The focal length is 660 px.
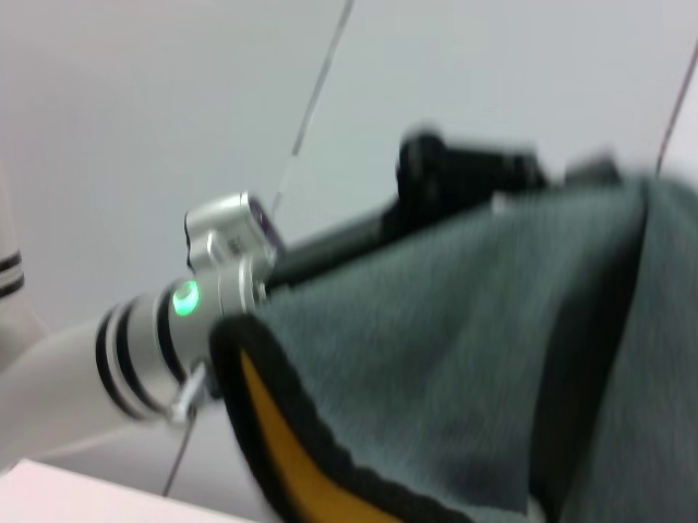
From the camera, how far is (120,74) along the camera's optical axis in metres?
0.582

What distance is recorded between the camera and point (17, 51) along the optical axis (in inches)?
22.10

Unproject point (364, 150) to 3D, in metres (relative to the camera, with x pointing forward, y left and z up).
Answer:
(0.638, -0.008, 0.109)

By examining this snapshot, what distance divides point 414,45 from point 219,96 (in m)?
0.196

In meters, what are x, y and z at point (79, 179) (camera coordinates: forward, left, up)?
(0.579, 0.241, 0.073)

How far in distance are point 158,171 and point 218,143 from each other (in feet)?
0.194

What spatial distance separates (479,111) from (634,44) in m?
0.205

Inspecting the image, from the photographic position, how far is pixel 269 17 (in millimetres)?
609

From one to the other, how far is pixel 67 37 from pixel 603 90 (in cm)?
53.6

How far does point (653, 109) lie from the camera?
0.742 meters

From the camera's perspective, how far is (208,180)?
60.3 cm

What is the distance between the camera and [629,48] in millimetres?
726

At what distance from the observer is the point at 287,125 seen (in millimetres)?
618

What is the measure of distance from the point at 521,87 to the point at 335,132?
20.7 cm

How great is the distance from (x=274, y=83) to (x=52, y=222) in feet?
0.758

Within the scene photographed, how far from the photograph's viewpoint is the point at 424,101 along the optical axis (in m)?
0.653

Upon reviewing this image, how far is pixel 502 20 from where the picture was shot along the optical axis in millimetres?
673

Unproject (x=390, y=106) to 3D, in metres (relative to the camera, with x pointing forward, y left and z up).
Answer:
(0.644, -0.034, 0.153)
